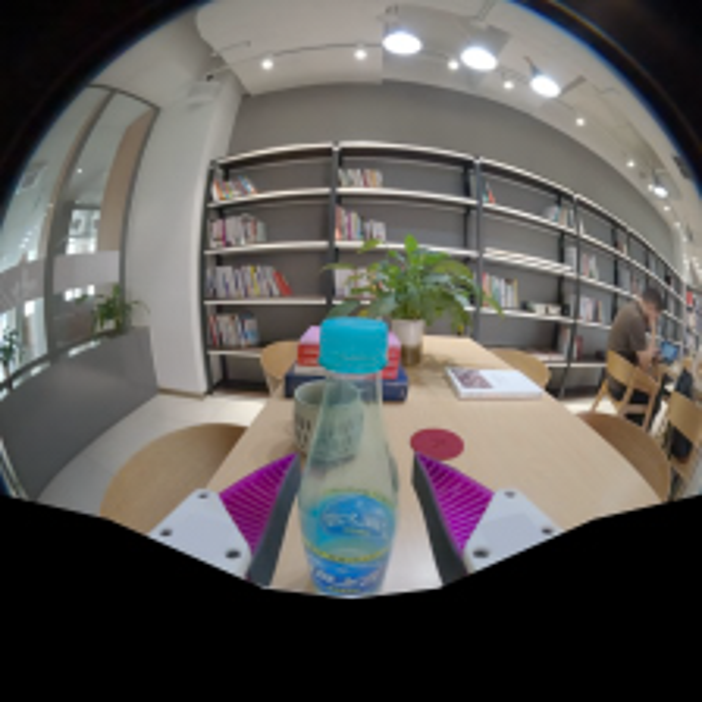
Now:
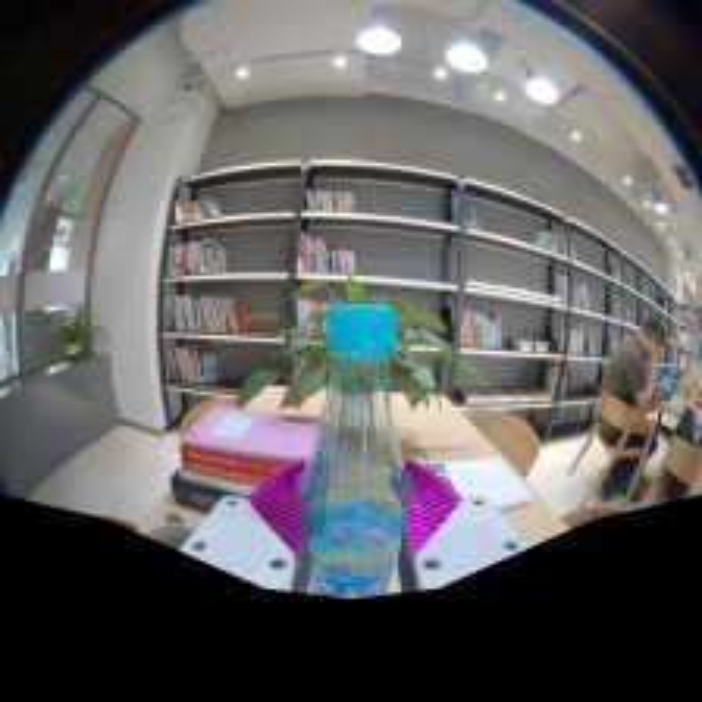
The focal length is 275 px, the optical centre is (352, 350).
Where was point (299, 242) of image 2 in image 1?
[335, 215]
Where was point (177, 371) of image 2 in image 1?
[218, 336]
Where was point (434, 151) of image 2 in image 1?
[451, 133]
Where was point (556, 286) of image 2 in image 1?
[566, 256]
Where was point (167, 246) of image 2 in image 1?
[206, 222]
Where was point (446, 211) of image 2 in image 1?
[465, 187]
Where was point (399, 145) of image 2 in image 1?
[419, 127]
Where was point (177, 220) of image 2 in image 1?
[214, 199]
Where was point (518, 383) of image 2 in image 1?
[534, 344]
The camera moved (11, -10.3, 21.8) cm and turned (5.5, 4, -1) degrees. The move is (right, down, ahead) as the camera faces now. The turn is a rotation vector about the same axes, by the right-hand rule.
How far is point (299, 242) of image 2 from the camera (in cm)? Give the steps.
In image 1: (335, 215)
Lens distortion: too large to triangulate
Estimated depth ≈ 165.7 cm
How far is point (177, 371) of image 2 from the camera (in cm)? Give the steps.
In image 1: (218, 336)
Lens distortion: too large to triangulate
Estimated depth ≈ 192.5 cm
